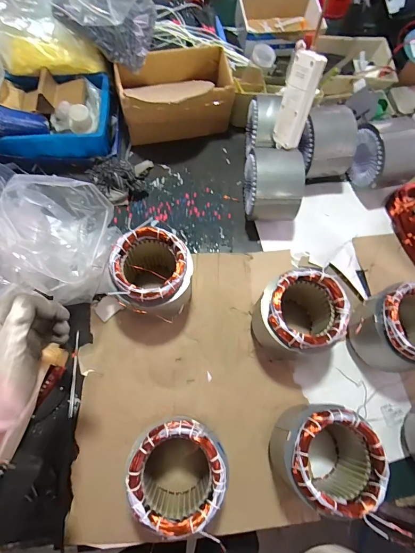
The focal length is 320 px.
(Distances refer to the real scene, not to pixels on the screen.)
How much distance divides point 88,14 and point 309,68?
50.6 cm

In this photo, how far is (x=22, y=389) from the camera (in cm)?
35.6

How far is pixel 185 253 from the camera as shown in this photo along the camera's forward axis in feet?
1.963

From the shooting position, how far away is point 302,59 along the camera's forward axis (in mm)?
612

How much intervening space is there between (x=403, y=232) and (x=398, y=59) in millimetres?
566

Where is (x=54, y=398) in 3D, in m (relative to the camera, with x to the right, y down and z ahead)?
(-0.304, 0.243, 0.636)

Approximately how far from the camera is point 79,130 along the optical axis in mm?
771

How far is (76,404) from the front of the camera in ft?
2.089

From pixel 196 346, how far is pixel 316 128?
1.831 ft

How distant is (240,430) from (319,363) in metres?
0.211

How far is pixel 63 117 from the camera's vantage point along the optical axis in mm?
785

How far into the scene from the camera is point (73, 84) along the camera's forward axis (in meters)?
0.793

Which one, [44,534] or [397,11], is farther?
[397,11]

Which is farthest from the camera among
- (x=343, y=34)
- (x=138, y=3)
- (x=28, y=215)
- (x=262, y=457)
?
(x=343, y=34)

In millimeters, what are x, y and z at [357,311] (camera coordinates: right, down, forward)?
(329, 76, 701)

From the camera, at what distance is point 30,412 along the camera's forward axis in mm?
604

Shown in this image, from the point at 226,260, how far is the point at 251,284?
0.271 ft

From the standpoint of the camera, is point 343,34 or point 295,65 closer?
point 295,65

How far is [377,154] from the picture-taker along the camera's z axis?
74.4cm

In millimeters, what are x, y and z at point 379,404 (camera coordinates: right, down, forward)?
(355, 264, 660)

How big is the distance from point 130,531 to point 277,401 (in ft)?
1.160

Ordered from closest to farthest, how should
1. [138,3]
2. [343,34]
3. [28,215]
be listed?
1. [28,215]
2. [138,3]
3. [343,34]

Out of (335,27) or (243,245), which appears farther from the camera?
(335,27)
